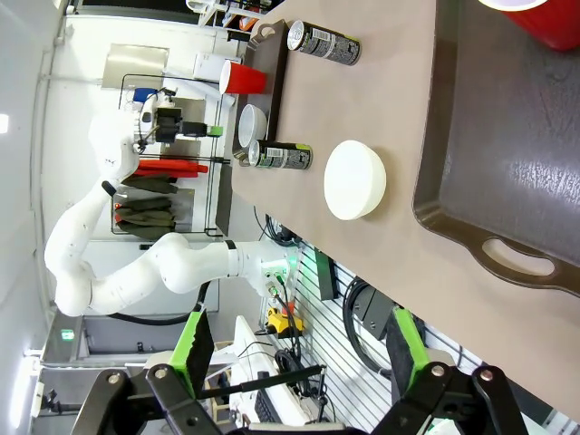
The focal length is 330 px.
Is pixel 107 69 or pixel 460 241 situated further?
pixel 107 69

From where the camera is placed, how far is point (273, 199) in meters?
0.82

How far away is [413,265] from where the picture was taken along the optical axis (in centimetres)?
41.0

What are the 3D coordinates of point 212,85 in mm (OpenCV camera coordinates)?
(-847, -1681, 3612)

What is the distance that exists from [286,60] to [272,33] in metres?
0.12

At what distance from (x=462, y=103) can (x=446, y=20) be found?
0.356 ft

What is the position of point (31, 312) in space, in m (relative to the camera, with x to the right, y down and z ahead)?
(-2.950, 0.986, 2.967)

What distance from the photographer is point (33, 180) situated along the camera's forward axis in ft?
9.89

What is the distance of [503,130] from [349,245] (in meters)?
0.31

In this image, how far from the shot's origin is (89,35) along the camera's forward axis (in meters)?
2.92

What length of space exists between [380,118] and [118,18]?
13.026 feet

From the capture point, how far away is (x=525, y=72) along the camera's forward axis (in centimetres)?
24.5

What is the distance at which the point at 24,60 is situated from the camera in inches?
89.12

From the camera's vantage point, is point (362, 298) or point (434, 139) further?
point (362, 298)

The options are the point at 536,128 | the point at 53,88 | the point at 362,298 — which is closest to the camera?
the point at 536,128

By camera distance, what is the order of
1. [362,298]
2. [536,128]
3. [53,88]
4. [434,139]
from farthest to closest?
[53,88], [362,298], [434,139], [536,128]

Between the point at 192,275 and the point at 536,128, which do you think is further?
the point at 192,275

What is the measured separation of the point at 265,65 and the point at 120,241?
3690mm

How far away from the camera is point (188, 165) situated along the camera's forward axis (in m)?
3.80

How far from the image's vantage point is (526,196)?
0.27m

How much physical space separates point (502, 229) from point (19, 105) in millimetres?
3853

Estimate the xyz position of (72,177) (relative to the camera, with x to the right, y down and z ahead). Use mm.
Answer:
(-2520, -603, 3365)

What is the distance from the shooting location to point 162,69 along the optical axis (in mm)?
3353
